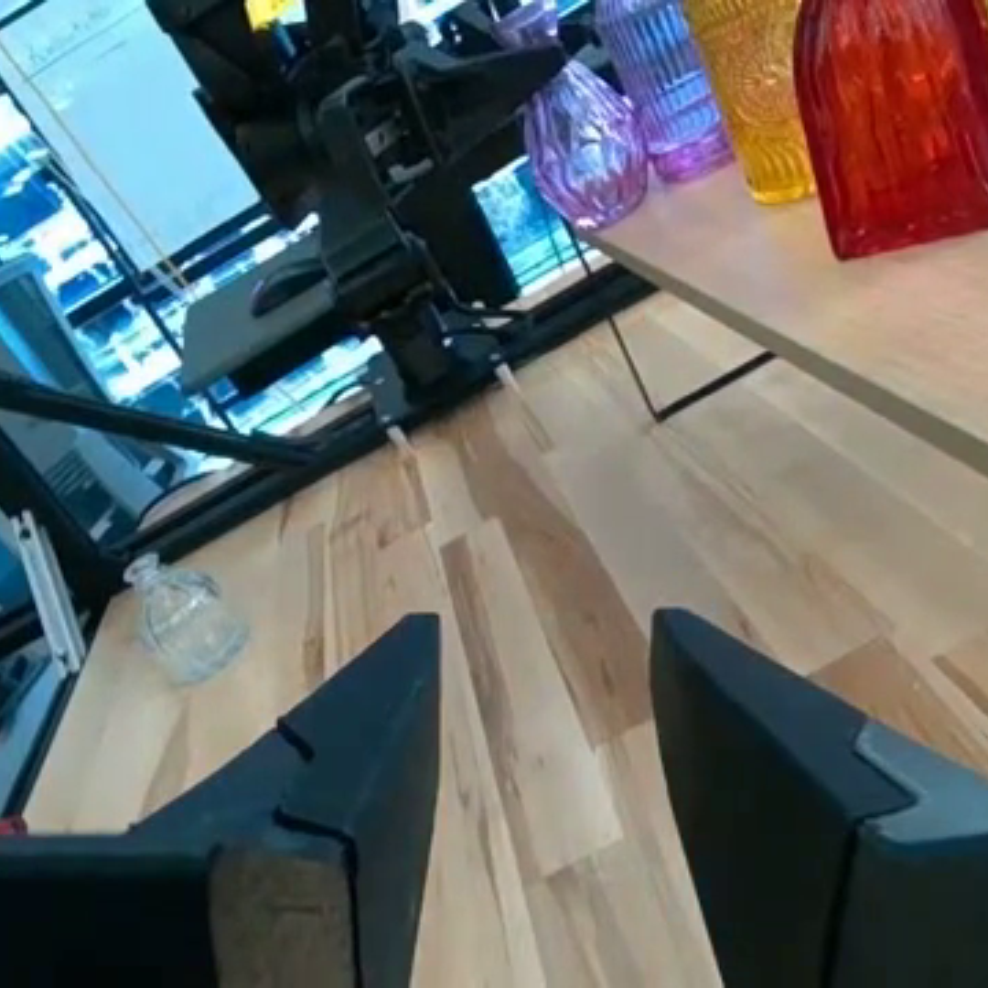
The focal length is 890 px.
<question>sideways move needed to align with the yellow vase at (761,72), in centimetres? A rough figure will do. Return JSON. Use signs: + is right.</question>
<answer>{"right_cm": 10}</answer>
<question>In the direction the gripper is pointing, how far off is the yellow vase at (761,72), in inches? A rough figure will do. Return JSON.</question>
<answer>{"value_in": 11}</answer>
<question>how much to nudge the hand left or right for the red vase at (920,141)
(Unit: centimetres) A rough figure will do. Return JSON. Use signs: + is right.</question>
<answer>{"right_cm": 12}</answer>
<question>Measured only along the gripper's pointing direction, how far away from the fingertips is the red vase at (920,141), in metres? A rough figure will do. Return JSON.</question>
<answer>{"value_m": 0.19}</answer>
